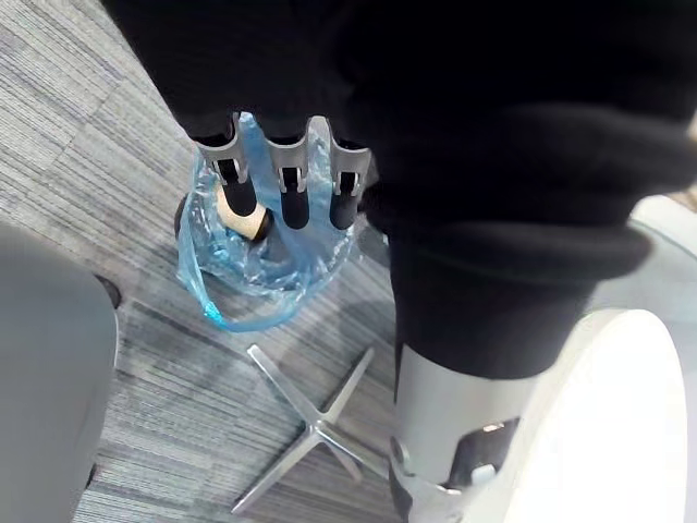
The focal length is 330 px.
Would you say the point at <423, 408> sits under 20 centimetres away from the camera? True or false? true
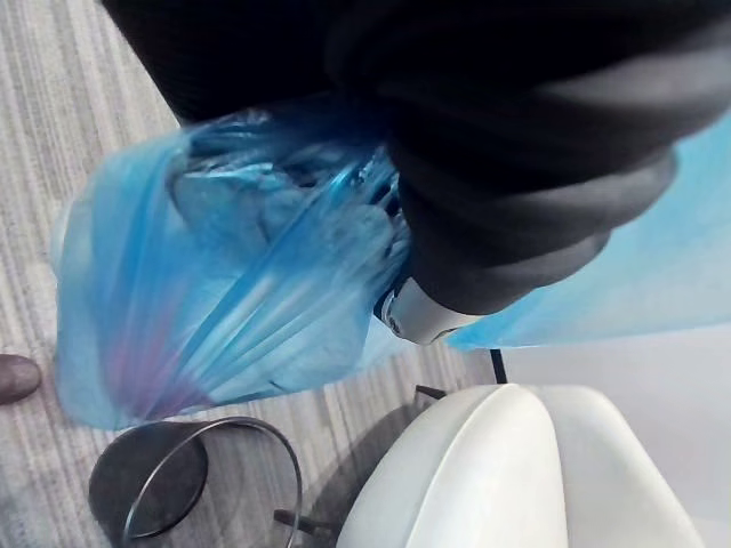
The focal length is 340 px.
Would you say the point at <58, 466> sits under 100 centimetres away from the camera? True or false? true
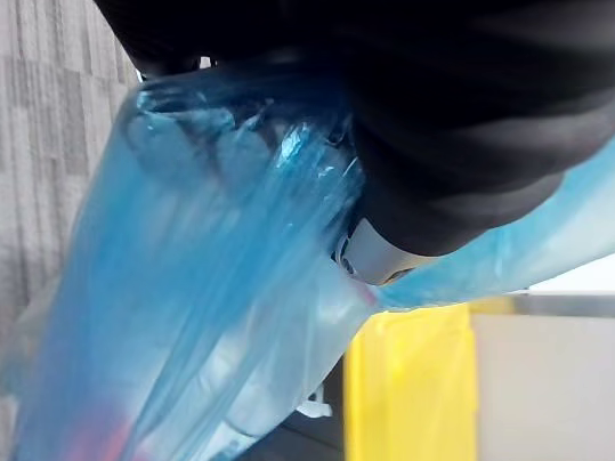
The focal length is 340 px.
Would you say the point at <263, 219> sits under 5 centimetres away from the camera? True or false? false
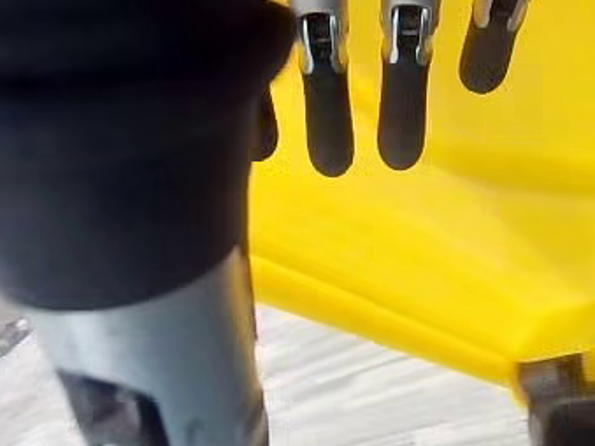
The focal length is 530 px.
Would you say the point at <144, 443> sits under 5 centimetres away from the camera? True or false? false
